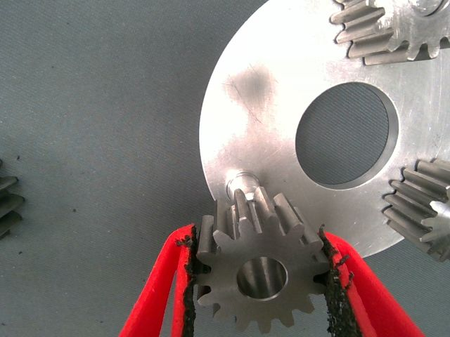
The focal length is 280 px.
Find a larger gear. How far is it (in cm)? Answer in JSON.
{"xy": [263, 254], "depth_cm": 8.0}
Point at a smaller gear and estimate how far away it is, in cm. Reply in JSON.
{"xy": [418, 213], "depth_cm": 12.7}
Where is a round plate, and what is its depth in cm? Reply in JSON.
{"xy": [283, 59], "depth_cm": 12.1}
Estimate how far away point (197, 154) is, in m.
0.134
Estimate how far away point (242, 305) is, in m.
0.084
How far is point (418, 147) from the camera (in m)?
0.140
